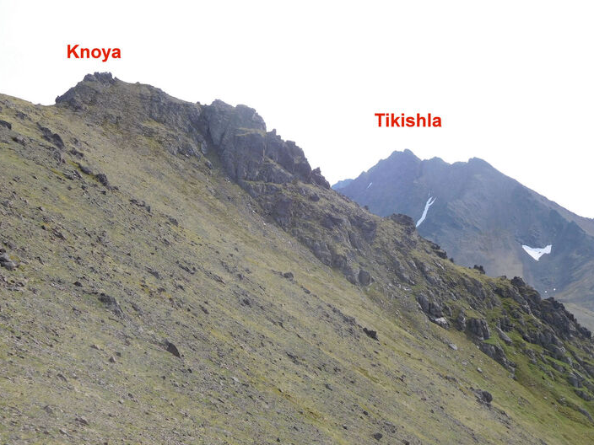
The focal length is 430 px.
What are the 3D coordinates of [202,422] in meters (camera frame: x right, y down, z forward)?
(-6.15, 12.96, 28.05)

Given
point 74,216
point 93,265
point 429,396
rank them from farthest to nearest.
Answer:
1. point 429,396
2. point 74,216
3. point 93,265

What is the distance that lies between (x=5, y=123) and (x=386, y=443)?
69.4 m

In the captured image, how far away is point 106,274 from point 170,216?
37.4 meters

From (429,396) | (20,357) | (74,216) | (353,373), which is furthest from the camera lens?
(429,396)

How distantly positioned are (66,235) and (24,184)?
11.4m

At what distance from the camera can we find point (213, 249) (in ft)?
247

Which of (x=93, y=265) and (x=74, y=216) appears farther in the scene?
(x=74, y=216)

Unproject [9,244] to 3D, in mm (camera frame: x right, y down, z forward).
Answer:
(-23043, 1796, 34240)

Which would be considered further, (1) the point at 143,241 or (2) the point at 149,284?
(1) the point at 143,241

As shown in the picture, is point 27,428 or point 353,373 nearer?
point 27,428

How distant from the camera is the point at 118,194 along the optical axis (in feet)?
228

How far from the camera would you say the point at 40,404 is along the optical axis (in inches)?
813

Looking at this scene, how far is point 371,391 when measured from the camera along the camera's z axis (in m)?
57.5

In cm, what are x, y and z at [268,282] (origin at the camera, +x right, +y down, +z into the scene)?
(-507, 1074, 7678)

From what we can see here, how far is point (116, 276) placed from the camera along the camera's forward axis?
42.2 metres

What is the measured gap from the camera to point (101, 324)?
3242cm

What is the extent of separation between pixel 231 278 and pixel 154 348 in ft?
107

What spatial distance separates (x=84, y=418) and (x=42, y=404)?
207 centimetres

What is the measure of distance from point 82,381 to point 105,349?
4.94 metres

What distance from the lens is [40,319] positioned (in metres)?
28.1

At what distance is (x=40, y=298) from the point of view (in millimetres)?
30227

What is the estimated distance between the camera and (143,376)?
29613 millimetres
